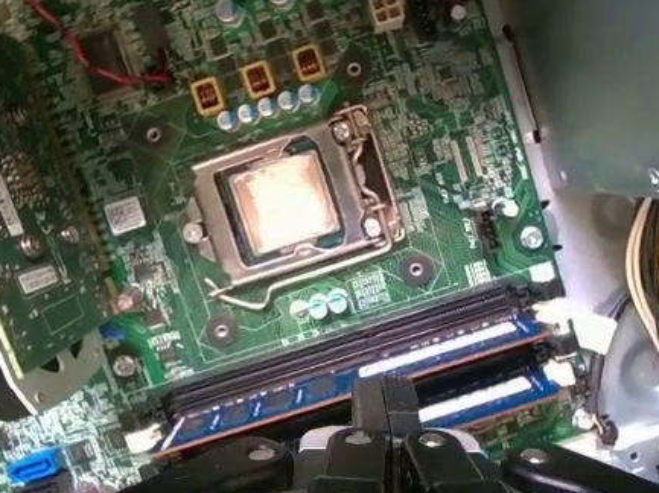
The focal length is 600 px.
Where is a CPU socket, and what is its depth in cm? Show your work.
Location: (294, 207)
Opposite edges: (198, 248), (389, 176)
Size in the image = √((389 − 198)² + (248 − 176)²) = 204 px
Real size ≈ 7.3 cm
Depth = focal length × real size ÷ size in the image = 600 × 7.3 ÷ 204 = 21.5 cm
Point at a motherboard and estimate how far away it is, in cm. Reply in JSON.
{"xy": [219, 149], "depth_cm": 21.4}
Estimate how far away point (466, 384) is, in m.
0.204
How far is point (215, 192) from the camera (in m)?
0.212
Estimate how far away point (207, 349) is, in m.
0.223
